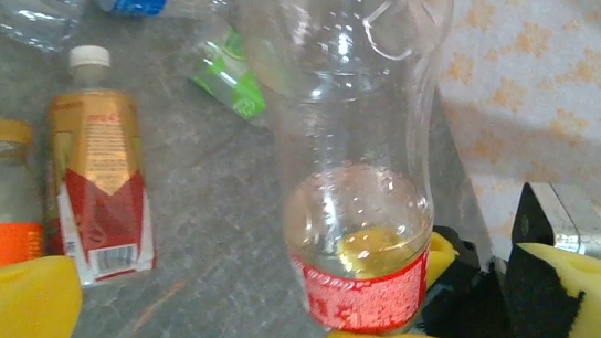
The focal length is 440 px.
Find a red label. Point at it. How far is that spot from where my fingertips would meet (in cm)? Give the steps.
Where the fingertips would meet: at (290, 266), depth ≈ 9.4 cm
Red label: at (380, 304), depth ≈ 17.5 cm
Forward = object depth − fingertip depth = 17.5 − 9.4 = 8.1 cm
Right of the fingertips ≈ 3.7 cm
Down from the fingertips ≈ 4.5 cm
Straight-line distance = √(forward² + right² + down²) = √(8.1² + 3.7² + 4.5²) = 10.0 cm
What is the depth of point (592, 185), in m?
0.628
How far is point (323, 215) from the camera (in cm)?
16.7
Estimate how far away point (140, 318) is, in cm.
35.2
